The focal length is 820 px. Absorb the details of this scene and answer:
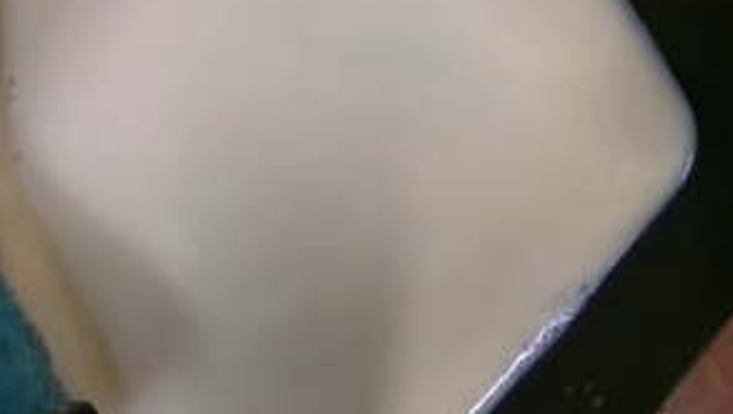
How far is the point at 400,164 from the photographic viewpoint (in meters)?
0.181

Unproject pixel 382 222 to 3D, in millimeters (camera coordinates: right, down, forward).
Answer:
(4, 3, 181)

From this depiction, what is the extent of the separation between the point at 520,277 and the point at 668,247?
1.50 inches

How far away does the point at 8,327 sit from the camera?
154 mm

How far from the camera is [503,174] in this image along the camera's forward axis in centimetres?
18.9

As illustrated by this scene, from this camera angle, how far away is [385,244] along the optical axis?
18.2 centimetres

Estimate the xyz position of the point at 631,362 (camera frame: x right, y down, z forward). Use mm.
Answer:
(59, 35, 178)

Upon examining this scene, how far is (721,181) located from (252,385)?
0.396ft

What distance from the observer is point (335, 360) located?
0.182 metres

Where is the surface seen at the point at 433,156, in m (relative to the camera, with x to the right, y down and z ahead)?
(0.015, -0.011, 0.183)

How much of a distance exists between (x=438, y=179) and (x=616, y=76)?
5.4cm

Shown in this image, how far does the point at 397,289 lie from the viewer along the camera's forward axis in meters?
0.184

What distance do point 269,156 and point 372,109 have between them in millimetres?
24

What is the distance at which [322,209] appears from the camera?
0.177m

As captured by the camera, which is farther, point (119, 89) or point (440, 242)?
point (440, 242)

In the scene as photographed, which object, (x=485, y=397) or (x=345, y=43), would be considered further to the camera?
(x=485, y=397)

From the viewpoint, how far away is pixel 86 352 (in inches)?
6.50

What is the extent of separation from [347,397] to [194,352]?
3.4 cm

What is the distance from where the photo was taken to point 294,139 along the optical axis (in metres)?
0.173

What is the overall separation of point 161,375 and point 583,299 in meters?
0.097
